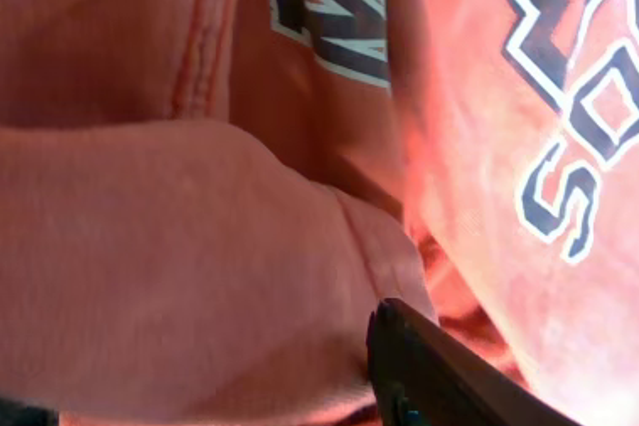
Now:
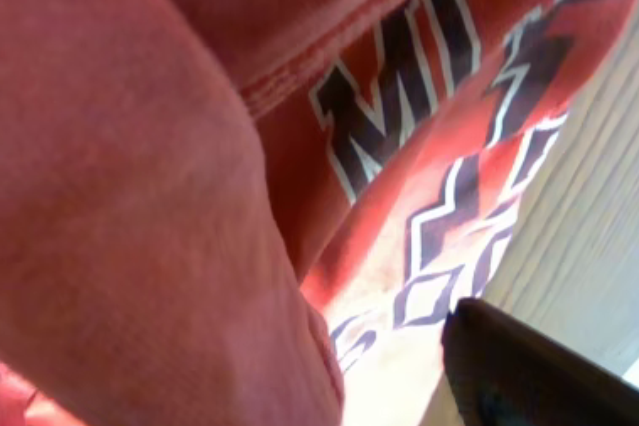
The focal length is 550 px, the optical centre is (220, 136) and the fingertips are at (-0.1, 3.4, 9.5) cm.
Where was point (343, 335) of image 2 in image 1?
[538, 192]
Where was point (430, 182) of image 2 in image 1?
[495, 4]
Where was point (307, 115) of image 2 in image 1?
[283, 45]
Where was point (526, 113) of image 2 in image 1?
out of view
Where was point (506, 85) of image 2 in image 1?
out of view
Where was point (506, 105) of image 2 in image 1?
out of view
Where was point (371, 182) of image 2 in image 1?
[386, 56]
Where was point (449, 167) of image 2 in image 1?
out of view
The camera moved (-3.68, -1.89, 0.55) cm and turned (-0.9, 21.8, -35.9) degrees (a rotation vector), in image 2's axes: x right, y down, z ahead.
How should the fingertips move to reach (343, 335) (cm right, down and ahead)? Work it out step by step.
In image 1: (538, 192)
Lens distortion: small
Corrected for the turn = (538, 192) rotated by (0.9, -21.8, 35.9) degrees = (234, 275)
Disparity in x = 234 - 343 = -109 px
Pixels from centre = 234 - 220 = 14 px
Depth = (focal length * move right - pixels from centre * move ahead) / disparity = (550 * (-3.68) - 14 * 0.55) / (-109) = (-2024 - 7.7) / (-109) = -2031.7 / (-109) = 18.6 cm
Right of the camera = (x - centre x) * depth / focal length = (343 - 220) * 18.6 / 550 = 4.2 cm
Down from the camera = (y - centre y) * depth / focal length = (335 - 136) * 18.6 / 550 = 6.7 cm
Offset = (right, down, depth) - fingertips = (4.2, 6.7, 18.6) - (-0.1, 3.4, 9.5) = (4.3, 3.3, 9.1) cm
If I closed now, would that point be between the fingertips? no
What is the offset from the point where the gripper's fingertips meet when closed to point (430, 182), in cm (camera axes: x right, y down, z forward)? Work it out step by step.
In image 1: (495, 4)
Lens distortion: small
Corrected for the turn = (495, 4) rotated by (0.9, -21.8, 35.9) degrees = (301, 117)
Disparity in x = 301 - 430 = -129 px
Pixels from centre = 301 - 220 = 81 px
Depth = (focal length * move right - pixels from centre * move ahead) / disparity = (550 * (-3.68) - 81 * 0.55) / (-129) = (-2024 - 44.55) / (-129) = -2068.55 / (-129) = 16.0 cm
Right of the camera = (x - centre x) * depth / focal length = (430 - 220) * 16.0 / 550 = 6.1 cm
Down from the camera = (y - centre y) * depth / focal length = (182 - 136) * 16.0 / 550 = 1.3 cm
Offset = (right, down, depth) - fingertips = (6.1, 1.3, 16.0) - (-0.1, 3.4, 9.5) = (6.2, -2.1, 6.5) cm
If I closed now, would that point be between the fingertips? no
